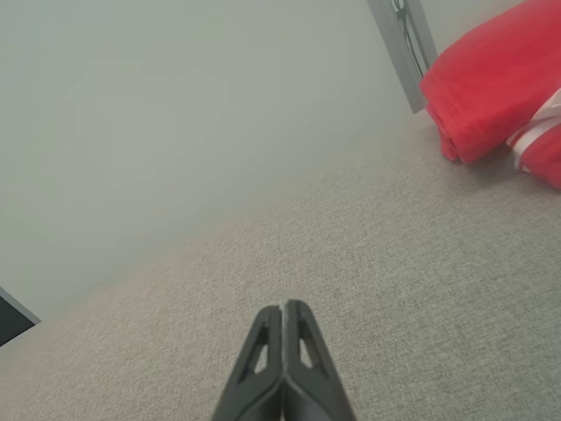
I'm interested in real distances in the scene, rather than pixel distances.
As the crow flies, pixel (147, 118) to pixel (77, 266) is 37.1 cm.
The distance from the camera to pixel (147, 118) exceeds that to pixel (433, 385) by 58.8 cm.
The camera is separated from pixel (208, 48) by 73.8 cm.
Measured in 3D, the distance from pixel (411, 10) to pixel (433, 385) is 65.9 cm.
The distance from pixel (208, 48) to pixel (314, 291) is 56.3 cm.
